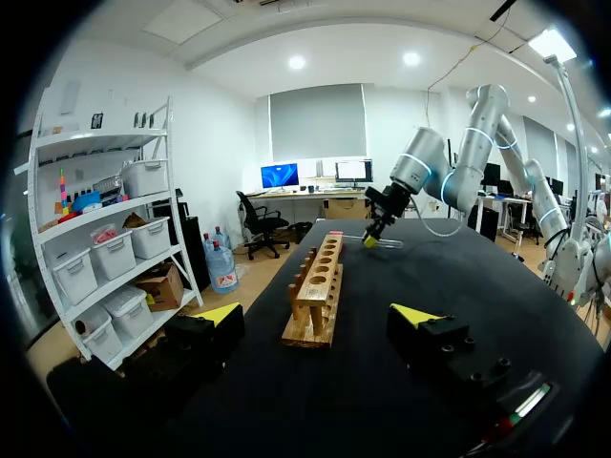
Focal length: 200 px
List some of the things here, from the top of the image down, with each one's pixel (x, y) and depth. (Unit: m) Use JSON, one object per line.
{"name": "grey window blind", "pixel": [324, 121], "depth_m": 2.695}
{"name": "computer monitor", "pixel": [350, 171], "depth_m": 2.848}
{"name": "computer monitor", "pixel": [283, 175], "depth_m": 2.985}
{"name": "cardboard box", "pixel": [337, 208], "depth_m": 2.074}
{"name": "black office chair", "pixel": [256, 223], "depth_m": 2.288}
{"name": "white plastic bin", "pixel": [151, 239], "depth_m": 1.008}
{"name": "large blue water bottle", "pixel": [220, 260], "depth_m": 1.628}
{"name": "cardboard box", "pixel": [162, 283], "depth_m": 1.086}
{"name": "wooden test tube rack", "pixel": [314, 294], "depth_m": 0.230}

